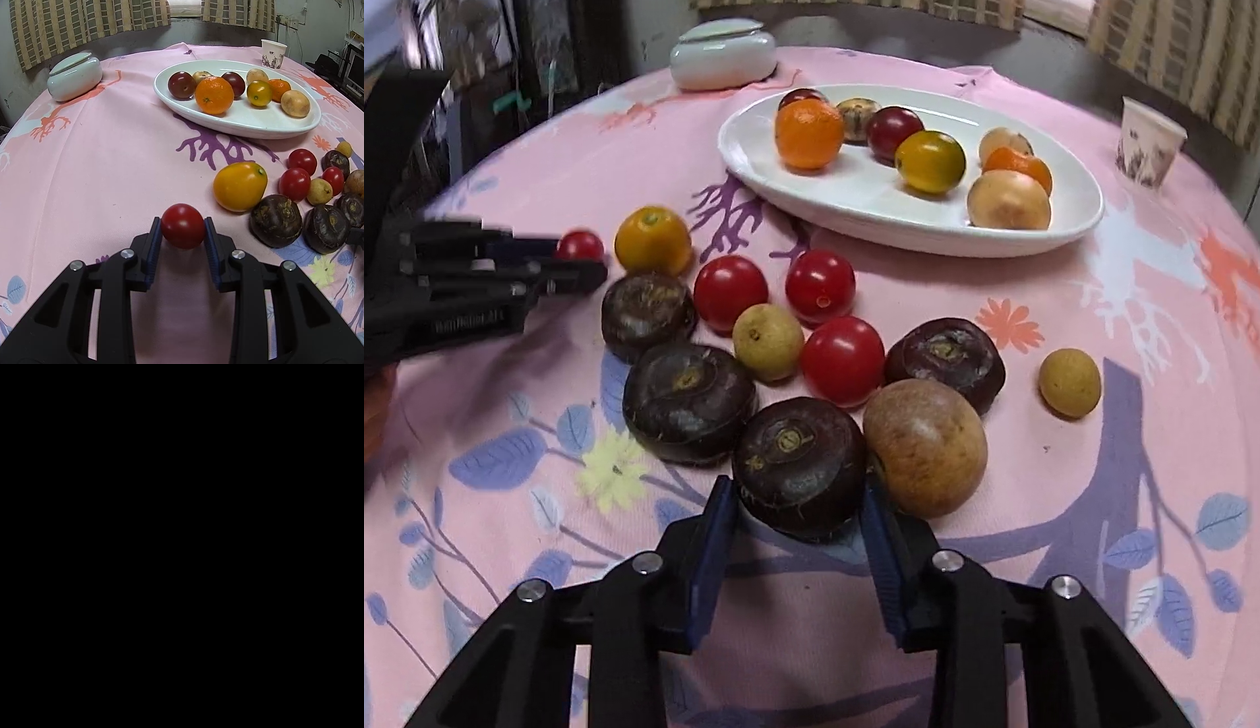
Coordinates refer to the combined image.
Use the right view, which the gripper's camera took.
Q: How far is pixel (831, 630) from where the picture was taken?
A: approximately 0.097m
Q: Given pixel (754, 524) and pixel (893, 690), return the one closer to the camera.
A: pixel (893, 690)
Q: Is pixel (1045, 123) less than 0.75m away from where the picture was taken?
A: yep
